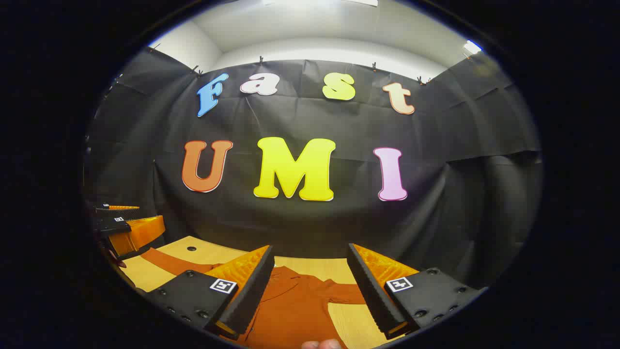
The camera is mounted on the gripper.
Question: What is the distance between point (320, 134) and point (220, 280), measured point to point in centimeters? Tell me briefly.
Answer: Between point (320, 134) and point (220, 280), the distance is 76.4 cm.

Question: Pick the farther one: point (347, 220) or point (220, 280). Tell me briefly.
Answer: Of point (347, 220) and point (220, 280), the one sitting further away is point (347, 220).

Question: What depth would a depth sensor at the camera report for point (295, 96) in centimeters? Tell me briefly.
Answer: Point (295, 96) has a depth from the camera of 77.1 cm.

